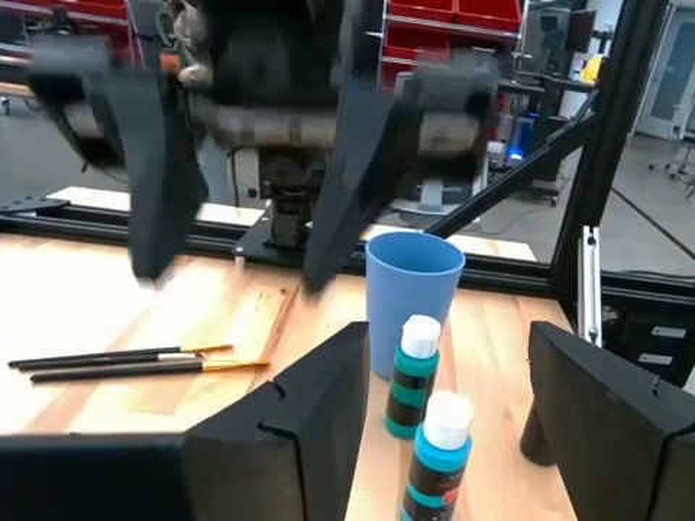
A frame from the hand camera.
Q: tool tip to the small blue bottle at pixel (442, 436), distance please
Reply in plain English.
A: About 17.5 cm from the small blue bottle at pixel (442, 436).
